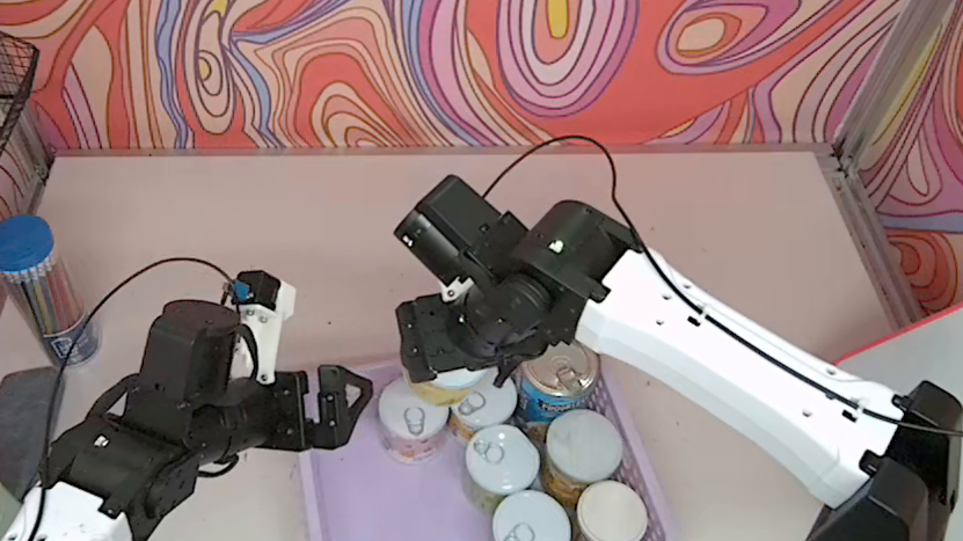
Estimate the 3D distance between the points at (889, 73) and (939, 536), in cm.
81.9
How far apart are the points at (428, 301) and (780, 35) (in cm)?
71.3
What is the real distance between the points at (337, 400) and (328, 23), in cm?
57.9
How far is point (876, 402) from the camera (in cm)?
47.7
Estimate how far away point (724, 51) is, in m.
1.15
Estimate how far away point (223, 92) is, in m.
1.19
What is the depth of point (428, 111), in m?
1.22
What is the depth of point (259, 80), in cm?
116.8
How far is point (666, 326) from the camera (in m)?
0.51
